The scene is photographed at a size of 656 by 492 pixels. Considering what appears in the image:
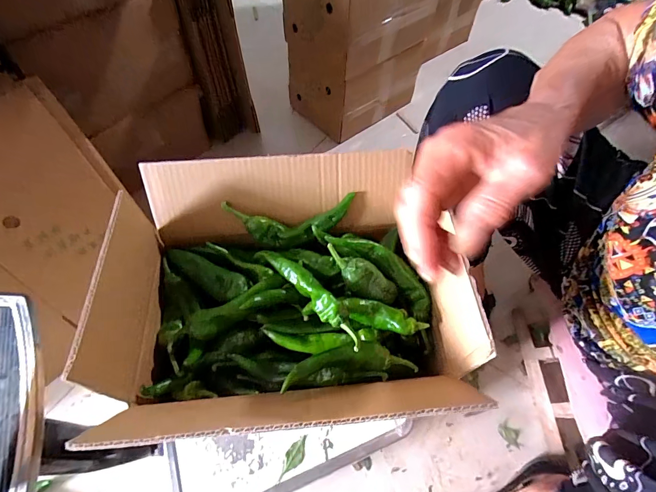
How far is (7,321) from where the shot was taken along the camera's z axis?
340 millimetres

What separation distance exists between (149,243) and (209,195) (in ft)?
0.302

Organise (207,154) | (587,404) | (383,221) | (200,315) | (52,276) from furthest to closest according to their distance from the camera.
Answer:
(207,154), (52,276), (587,404), (383,221), (200,315)

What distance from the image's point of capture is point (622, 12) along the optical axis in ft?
1.074

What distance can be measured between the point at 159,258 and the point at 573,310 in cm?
49.8

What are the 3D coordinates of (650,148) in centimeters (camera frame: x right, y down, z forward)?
(54.9, -16.6, 60.4)

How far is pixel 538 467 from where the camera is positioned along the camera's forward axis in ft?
1.740

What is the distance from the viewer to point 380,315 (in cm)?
33.8

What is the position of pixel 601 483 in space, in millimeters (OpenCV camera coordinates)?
(186, 162, 241)

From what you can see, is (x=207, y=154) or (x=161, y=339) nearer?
(x=161, y=339)

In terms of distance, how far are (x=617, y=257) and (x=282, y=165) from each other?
322 mm

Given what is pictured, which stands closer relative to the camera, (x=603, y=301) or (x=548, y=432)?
(x=603, y=301)

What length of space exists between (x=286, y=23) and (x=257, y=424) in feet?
3.073

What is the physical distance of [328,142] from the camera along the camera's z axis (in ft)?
3.317

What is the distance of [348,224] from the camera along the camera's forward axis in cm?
41.9

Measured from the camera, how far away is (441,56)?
1.404 metres

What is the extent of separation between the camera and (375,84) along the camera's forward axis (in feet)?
3.151

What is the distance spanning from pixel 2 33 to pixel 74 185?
29.5 centimetres

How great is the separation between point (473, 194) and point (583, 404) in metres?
0.468

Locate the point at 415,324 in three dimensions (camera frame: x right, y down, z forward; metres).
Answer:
(0.083, 0.074, 0.333)

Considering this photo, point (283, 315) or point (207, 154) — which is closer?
point (283, 315)

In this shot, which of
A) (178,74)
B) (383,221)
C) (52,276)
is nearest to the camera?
(383,221)

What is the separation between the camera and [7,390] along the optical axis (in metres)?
0.315
